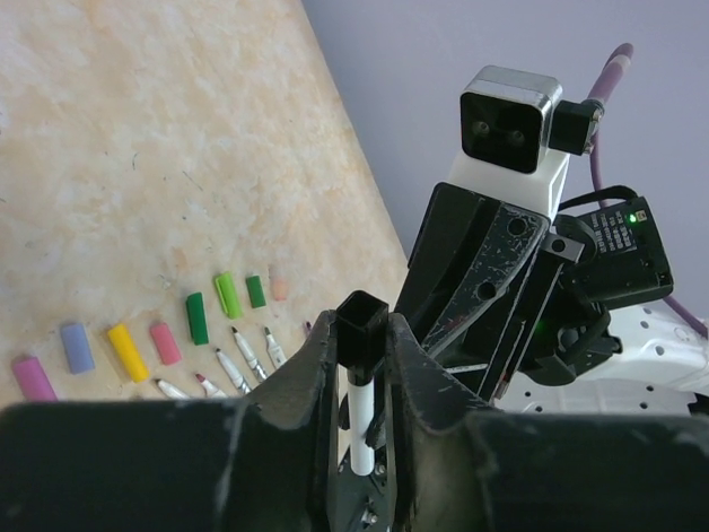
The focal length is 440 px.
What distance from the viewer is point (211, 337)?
37.4 cm

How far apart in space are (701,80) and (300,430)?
0.739 meters

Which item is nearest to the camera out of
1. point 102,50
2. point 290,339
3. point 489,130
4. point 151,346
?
point 489,130

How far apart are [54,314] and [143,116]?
18.0 cm

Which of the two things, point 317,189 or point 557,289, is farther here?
point 317,189

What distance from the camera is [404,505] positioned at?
6.8cm

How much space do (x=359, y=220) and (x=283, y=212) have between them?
6.90 inches

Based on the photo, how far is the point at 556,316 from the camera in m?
0.304

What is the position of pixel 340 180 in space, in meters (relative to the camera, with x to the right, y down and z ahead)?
(-0.020, -0.123, 0.633)

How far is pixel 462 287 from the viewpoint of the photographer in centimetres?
19.4

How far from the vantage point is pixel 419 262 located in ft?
0.684

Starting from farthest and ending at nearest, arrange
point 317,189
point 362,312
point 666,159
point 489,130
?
1. point 666,159
2. point 317,189
3. point 489,130
4. point 362,312

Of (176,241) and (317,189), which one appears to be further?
(317,189)

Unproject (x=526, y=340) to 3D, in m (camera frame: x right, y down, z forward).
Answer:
(0.086, 0.037, 0.219)

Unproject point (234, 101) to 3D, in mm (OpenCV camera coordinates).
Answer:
(-128, -176, 471)

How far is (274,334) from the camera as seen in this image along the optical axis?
44.1 centimetres

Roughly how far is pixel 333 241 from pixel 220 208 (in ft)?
0.623

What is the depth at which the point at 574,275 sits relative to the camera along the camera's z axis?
0.258 m

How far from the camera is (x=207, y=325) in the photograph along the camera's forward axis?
0.373m

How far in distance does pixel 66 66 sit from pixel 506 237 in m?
0.330

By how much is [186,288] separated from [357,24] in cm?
53.7

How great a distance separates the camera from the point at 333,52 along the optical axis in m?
0.721

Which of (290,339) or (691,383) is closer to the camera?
(691,383)
